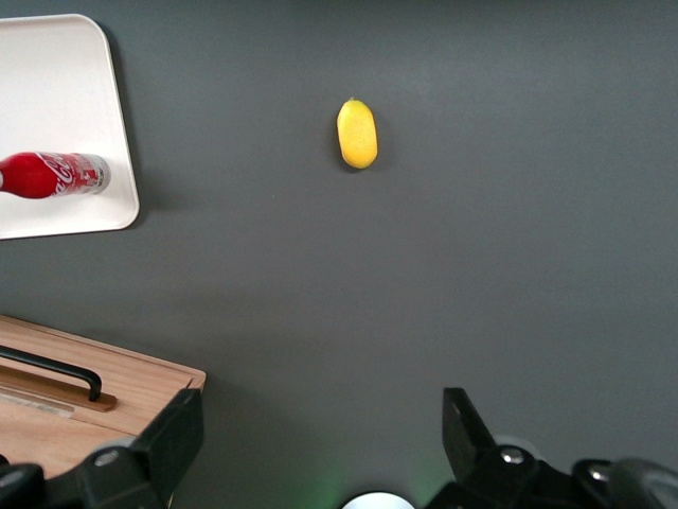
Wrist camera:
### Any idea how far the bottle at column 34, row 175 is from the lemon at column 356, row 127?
From the bottle at column 34, row 175 to the lemon at column 356, row 127 it is 34.5 cm.

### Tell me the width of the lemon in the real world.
The width across the lemon works out to 4.5 cm.

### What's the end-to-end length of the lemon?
The estimated length of the lemon is 8.4 cm.

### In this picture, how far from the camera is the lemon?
The lemon has a depth from the camera of 49.5 cm.

